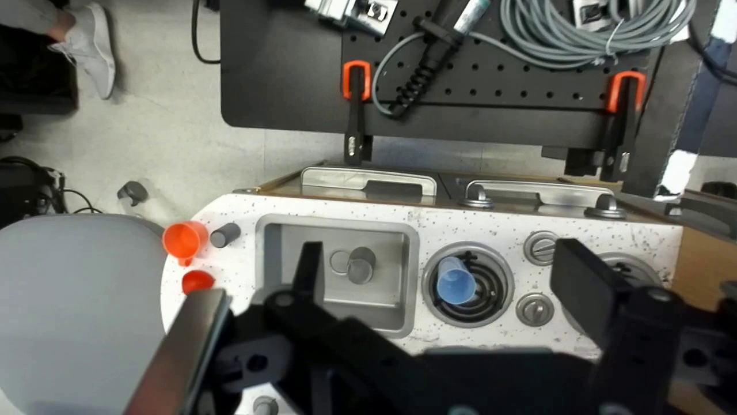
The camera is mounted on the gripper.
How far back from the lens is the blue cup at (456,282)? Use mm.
That's 562 millimetres.
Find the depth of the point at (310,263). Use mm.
About 136 millimetres.
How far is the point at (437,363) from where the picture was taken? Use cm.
8.8 centimetres from the camera.
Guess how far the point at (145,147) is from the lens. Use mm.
Depth: 1213 millimetres.
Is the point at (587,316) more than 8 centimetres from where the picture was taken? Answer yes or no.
yes
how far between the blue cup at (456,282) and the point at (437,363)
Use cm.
Looks like 49.0 centimetres.
